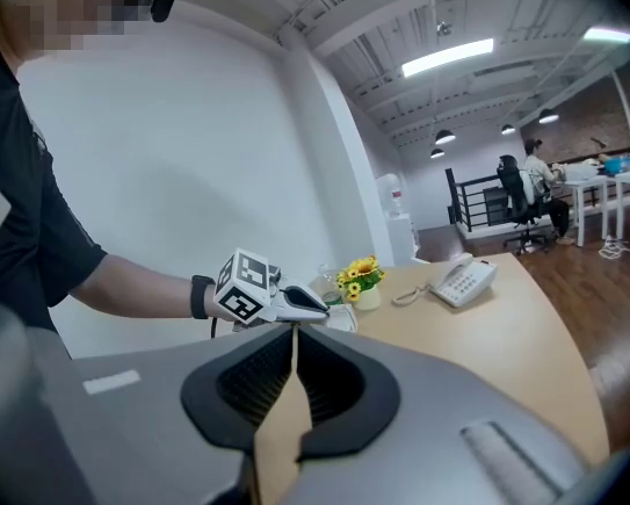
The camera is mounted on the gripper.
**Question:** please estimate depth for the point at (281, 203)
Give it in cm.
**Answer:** 91.4

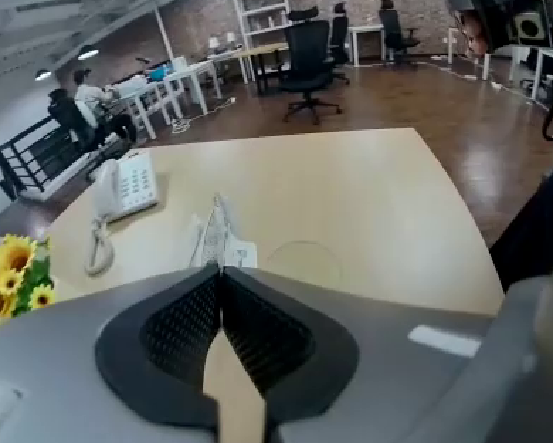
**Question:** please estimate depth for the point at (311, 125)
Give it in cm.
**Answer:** 221.6

